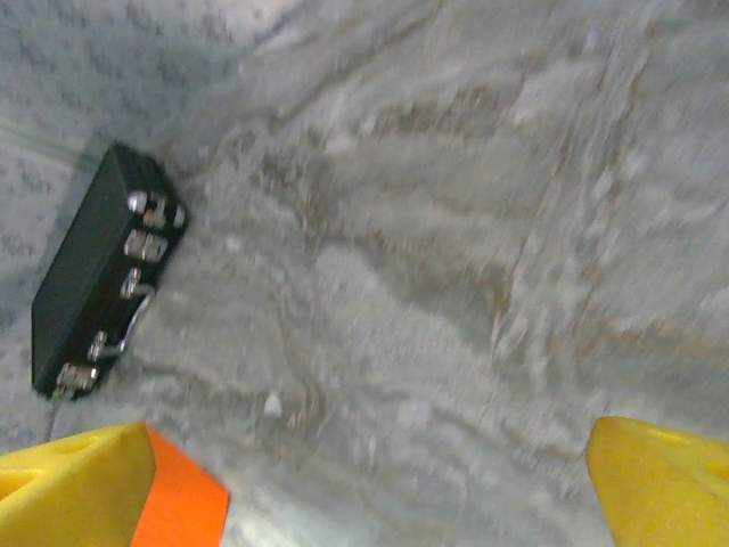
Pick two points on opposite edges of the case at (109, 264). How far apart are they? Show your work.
Actual size ≈ 32.1 cm
Edge pixels: (45, 396), (159, 164)
Size in pixels = √((159 − 45)² + (396 − 164)²) = 258 px
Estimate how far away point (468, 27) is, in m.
0.314
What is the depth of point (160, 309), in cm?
52.5
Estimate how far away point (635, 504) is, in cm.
7.9
